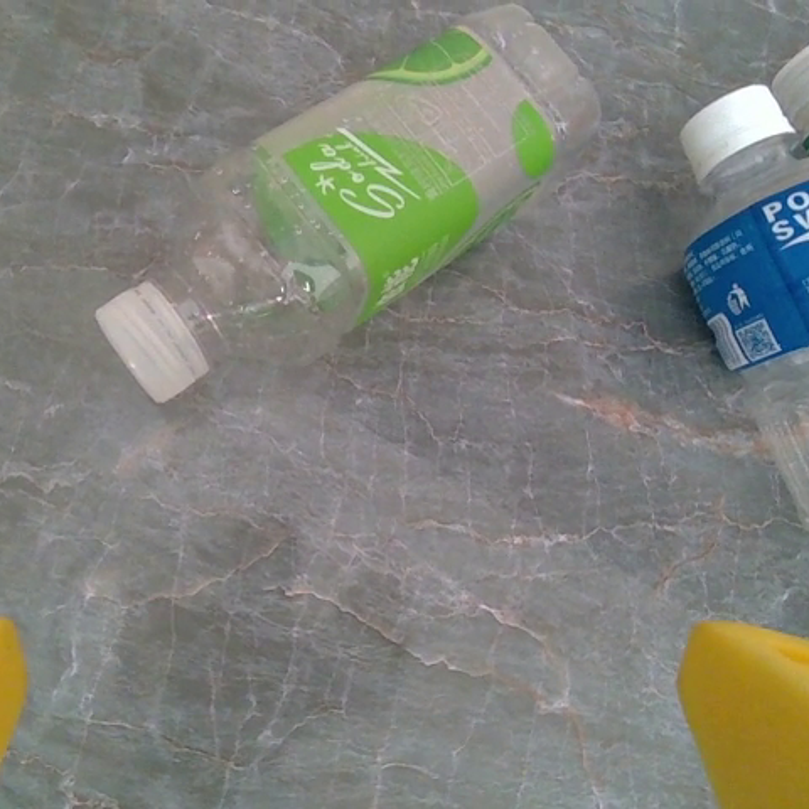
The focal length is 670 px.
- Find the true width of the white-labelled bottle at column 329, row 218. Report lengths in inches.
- approximately 2.3in
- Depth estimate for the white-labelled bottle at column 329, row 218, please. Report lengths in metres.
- approximately 0.177m
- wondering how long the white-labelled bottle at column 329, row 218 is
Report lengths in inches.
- approximately 6.2in
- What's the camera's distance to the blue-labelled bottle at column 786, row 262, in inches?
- approximately 7.8in
